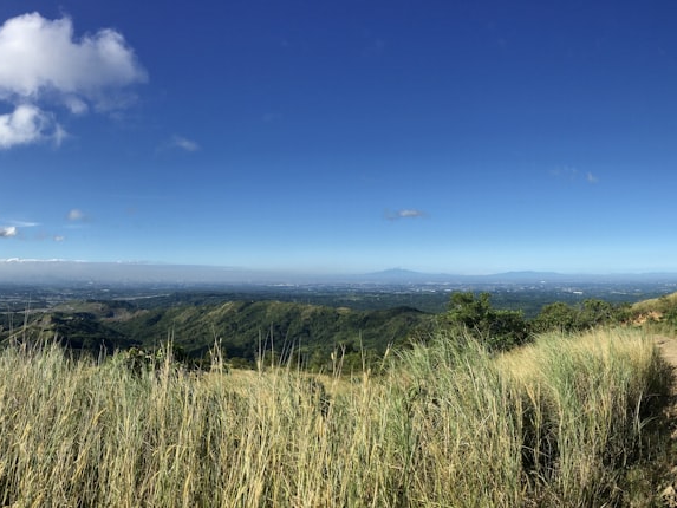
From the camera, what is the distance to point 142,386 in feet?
14.6

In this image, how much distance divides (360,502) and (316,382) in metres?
1.65

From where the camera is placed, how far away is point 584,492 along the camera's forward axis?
4.81 m

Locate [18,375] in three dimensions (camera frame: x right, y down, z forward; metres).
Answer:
(-3.36, 1.28, 4.78)

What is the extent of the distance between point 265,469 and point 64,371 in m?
3.48

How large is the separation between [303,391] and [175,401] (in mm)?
1223

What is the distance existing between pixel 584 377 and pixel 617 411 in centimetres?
63

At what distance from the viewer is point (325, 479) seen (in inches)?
127

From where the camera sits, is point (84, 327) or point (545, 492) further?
point (84, 327)

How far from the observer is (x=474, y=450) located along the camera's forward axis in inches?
158

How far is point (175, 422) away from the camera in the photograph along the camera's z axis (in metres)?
3.84

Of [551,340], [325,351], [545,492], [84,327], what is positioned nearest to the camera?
[545,492]

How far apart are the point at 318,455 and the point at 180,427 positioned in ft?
4.22

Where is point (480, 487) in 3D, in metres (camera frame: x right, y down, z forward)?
(1.19, 1.98, 3.91)

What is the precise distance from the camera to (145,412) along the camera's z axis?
408 cm

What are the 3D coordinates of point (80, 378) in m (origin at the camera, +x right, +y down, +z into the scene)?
(-2.92, 1.42, 5.18)

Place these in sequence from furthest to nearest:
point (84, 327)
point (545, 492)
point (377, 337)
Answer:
point (377, 337) → point (84, 327) → point (545, 492)

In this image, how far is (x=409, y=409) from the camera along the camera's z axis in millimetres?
4509

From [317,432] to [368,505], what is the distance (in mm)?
608

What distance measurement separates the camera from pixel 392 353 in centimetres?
630

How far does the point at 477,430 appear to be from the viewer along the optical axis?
4.17 meters

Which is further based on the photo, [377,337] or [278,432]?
[377,337]
